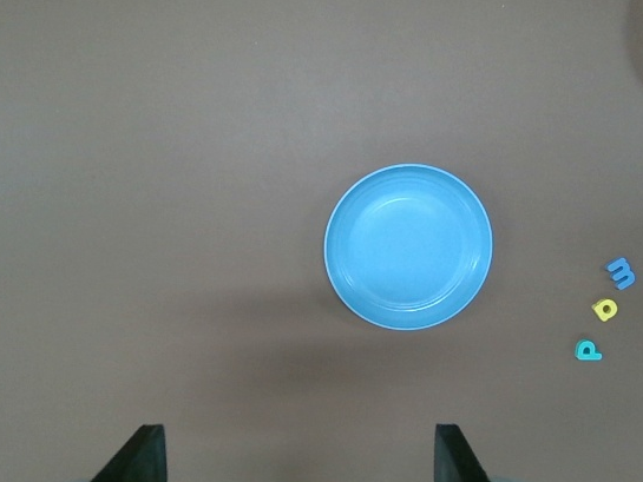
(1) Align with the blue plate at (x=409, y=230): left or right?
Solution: Right
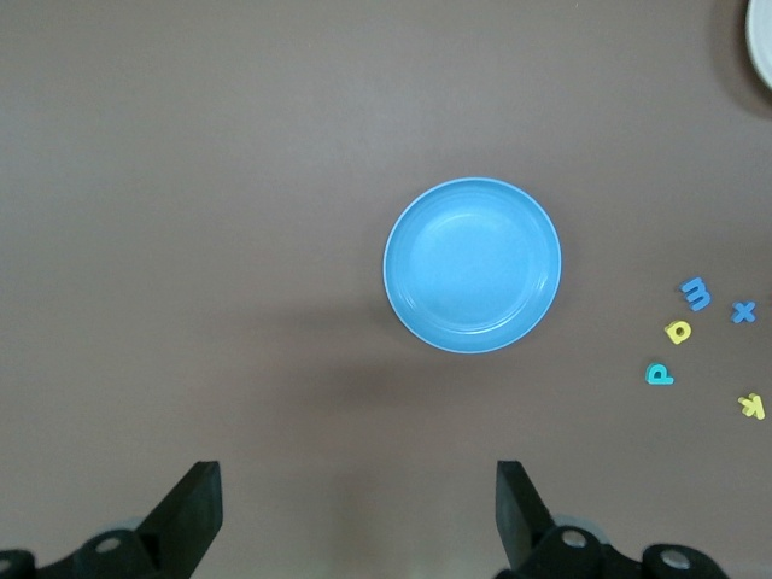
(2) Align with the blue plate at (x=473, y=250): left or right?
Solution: Right
